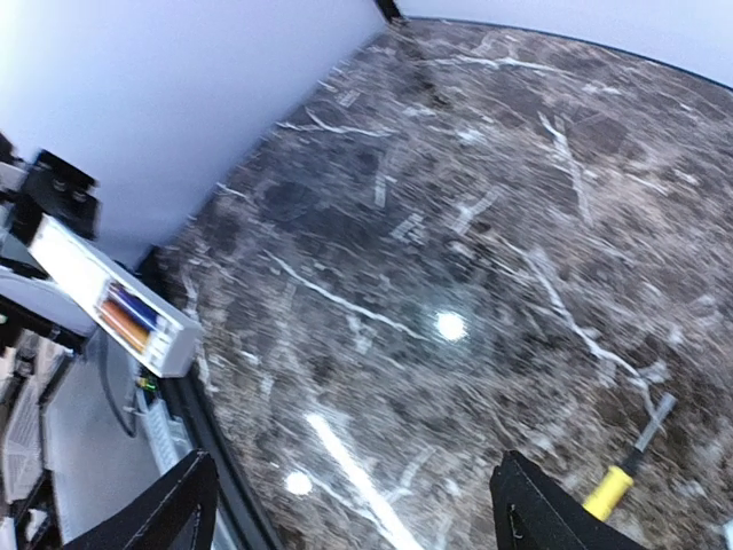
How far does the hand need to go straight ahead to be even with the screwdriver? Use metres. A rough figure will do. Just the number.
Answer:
0.06
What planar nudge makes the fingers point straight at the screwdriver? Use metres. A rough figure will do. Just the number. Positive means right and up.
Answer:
[0.18, -0.13]
